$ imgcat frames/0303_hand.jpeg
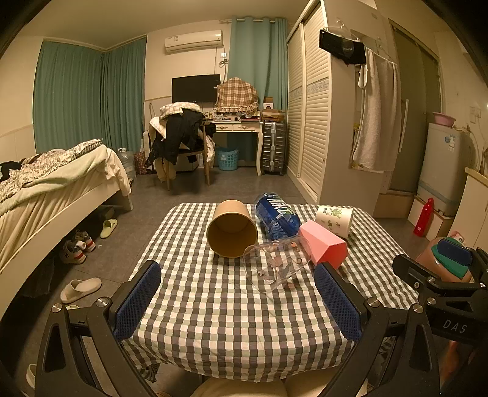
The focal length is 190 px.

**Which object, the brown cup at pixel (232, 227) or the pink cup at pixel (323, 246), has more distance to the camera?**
brown cup

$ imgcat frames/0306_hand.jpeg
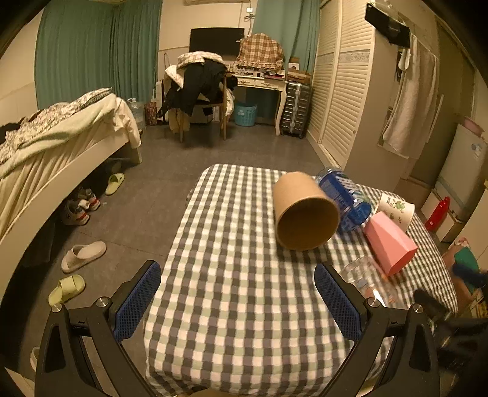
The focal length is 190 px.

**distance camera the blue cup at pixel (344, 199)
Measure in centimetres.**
26.6

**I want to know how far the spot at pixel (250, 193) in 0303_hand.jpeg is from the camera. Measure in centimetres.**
196.7

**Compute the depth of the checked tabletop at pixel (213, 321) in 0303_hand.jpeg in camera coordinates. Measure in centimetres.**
21.4

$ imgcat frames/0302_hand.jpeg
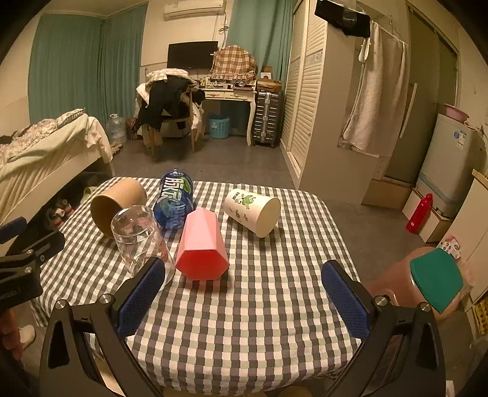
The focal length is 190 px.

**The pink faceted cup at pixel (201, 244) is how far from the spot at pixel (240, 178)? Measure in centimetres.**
142.9

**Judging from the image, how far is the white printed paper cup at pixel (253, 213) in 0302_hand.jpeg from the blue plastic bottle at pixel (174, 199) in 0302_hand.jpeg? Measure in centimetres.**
12.6

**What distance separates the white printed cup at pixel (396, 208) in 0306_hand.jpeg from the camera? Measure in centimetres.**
27.1

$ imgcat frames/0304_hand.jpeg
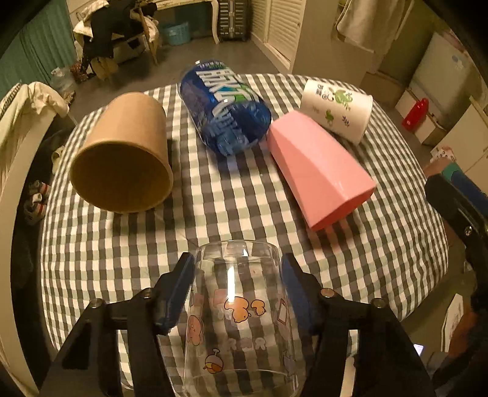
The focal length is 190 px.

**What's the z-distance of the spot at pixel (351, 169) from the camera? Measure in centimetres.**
11.4

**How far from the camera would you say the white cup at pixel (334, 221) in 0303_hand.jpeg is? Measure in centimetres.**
36.8

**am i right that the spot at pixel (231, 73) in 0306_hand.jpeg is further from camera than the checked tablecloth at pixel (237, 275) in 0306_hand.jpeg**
Yes.

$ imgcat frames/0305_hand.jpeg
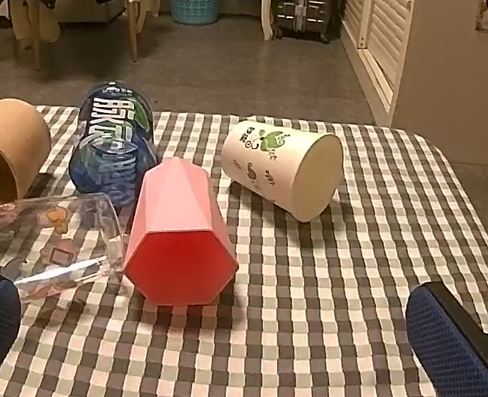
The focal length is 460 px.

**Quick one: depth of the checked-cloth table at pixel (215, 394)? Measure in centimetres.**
24.5

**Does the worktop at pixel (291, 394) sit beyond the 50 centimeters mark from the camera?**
No.

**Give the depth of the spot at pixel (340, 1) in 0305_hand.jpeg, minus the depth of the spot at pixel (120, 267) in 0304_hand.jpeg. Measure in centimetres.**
232.1

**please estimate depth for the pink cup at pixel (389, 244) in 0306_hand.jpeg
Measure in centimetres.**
21.1

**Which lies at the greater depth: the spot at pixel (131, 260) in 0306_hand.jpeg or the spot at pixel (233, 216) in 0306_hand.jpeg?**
spot at pixel (131, 260) in 0306_hand.jpeg

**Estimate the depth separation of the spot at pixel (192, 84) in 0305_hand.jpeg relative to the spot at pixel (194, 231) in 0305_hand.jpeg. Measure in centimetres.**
159.5

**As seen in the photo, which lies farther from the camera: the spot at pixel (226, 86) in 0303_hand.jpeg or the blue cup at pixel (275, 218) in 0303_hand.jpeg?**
spot at pixel (226, 86) in 0303_hand.jpeg

